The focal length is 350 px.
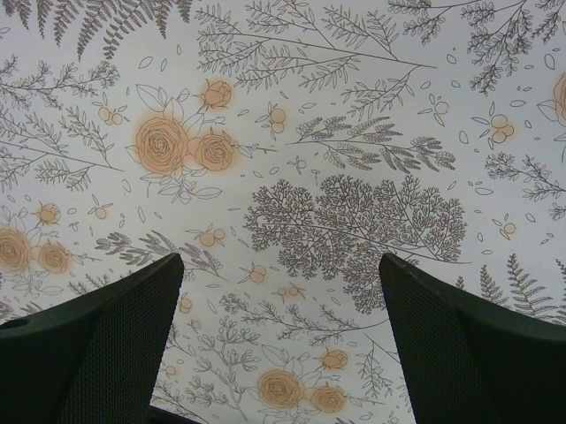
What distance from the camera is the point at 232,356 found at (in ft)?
0.955

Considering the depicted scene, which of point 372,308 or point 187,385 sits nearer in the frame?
point 372,308

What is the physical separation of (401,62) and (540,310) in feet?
0.654

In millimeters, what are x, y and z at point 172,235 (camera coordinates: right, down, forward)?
(-87, 15, 271)

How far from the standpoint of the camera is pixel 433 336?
96 millimetres

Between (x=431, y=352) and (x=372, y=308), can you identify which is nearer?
(x=431, y=352)

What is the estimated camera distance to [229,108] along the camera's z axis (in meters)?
0.240

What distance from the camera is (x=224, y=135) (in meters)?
0.246

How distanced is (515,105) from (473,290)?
127 mm

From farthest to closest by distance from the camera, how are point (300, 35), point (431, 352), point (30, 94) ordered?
point (30, 94)
point (300, 35)
point (431, 352)

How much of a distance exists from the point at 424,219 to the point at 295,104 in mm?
118

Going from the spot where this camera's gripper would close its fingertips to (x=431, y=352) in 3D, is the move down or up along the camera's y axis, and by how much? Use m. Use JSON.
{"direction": "down", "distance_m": 0.020}

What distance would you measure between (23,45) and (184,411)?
1.062 ft

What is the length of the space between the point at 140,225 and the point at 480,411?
0.254 metres

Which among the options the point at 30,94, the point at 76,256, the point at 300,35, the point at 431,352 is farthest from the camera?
the point at 76,256

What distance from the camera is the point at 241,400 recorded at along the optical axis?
0.301 m

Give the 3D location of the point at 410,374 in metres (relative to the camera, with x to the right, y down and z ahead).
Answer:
(0.042, 0.053, 0.114)

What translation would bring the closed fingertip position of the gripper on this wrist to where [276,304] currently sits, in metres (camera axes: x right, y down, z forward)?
(-0.004, 0.050, 0.124)

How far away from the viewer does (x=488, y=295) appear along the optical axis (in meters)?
0.247

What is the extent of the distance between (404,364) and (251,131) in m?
0.177

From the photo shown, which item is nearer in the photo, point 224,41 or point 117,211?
point 224,41

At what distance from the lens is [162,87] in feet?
0.798

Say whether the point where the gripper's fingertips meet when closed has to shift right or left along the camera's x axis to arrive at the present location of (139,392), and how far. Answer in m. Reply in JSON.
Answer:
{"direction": "left", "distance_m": 0.043}

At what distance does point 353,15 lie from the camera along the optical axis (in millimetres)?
215

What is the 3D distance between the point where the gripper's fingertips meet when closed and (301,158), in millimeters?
111

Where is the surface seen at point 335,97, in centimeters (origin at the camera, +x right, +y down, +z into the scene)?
(3.4, -7.8, 22.9)

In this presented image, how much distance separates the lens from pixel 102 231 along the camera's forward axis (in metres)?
0.279
